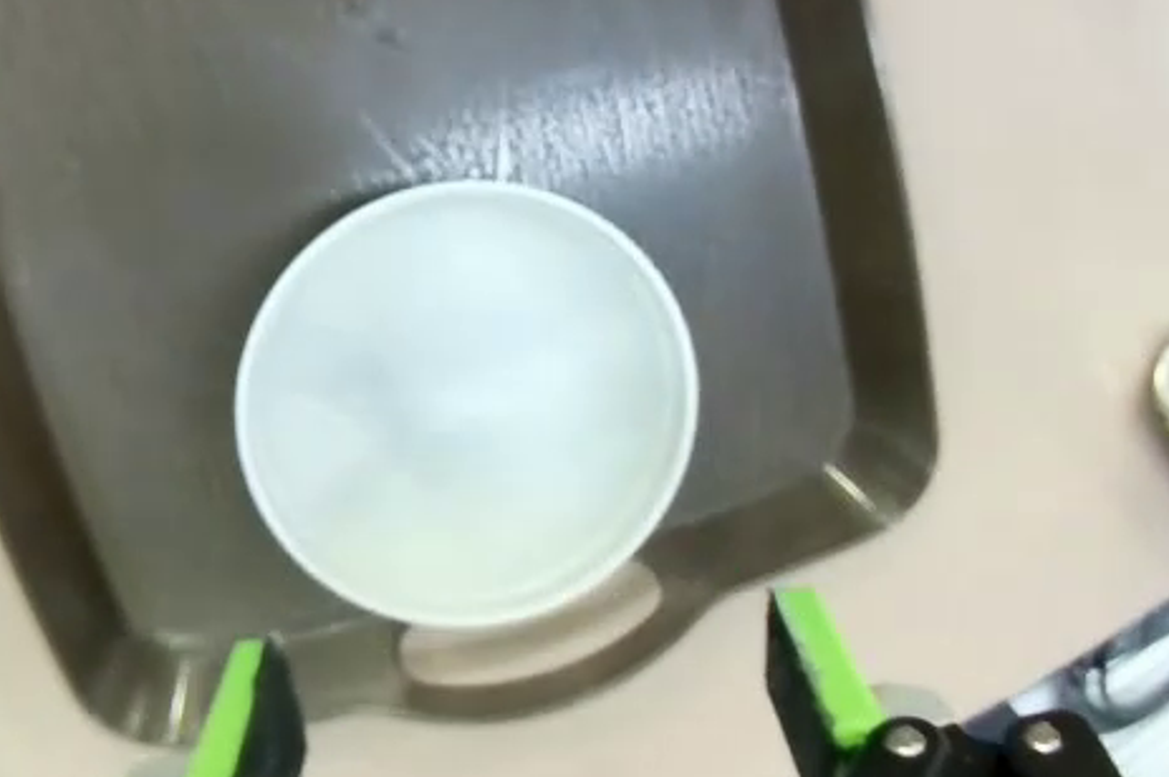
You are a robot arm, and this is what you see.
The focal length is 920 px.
(1) For a 60 millimetres opening, is the bowl narrow enough?
Solution: No
